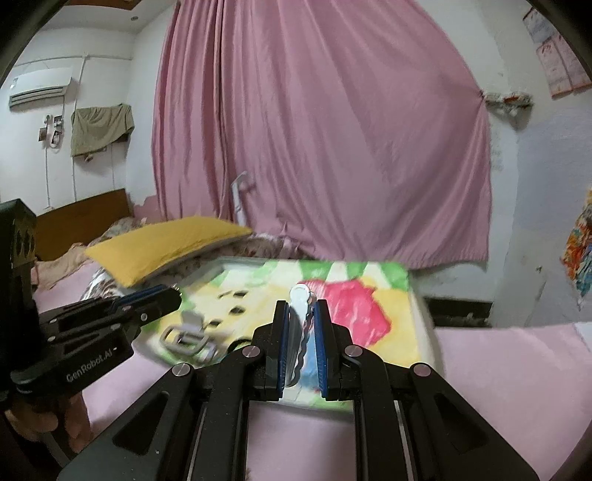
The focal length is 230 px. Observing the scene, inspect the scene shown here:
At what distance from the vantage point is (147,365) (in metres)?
0.200

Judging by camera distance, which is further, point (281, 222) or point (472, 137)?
point (281, 222)

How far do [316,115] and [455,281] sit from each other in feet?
4.168

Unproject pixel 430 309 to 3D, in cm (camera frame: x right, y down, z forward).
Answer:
(86.7, 39.3, 126.6)

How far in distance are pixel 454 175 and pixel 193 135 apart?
1.729m

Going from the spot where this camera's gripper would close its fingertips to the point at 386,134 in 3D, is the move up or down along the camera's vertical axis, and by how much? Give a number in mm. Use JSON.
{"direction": "up", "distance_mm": 620}

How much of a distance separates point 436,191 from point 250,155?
3.711 ft

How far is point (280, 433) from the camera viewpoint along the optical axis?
5.60 inches

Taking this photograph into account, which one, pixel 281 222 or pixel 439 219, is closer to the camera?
pixel 439 219

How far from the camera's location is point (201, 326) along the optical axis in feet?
0.734

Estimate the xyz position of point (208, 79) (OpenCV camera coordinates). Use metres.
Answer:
(-0.614, -1.177, 1.161)

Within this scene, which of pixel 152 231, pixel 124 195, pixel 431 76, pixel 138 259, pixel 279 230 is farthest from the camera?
pixel 124 195

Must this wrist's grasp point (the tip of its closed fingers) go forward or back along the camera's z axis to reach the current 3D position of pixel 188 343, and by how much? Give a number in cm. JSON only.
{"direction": "forward", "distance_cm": 8.9}

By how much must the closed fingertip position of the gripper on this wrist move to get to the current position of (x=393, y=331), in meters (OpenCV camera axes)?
(0.116, 0.064, 0.120)

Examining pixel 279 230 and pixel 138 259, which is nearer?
pixel 138 259

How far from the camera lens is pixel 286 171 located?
1287mm

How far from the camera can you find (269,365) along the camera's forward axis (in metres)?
0.071

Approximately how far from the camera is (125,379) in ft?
0.565

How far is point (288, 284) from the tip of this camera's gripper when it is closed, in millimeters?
241

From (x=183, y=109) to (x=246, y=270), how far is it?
164.3 cm

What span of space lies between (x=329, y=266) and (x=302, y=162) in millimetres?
1027

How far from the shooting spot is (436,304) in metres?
1.240

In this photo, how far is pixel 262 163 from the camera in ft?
4.399

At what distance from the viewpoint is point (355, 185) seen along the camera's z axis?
1.163 m

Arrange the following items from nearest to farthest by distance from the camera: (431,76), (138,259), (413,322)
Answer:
(413,322) < (138,259) < (431,76)

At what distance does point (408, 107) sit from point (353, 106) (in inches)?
11.31

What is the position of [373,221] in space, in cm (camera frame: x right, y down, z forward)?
(41.5, -15.3, 119.9)
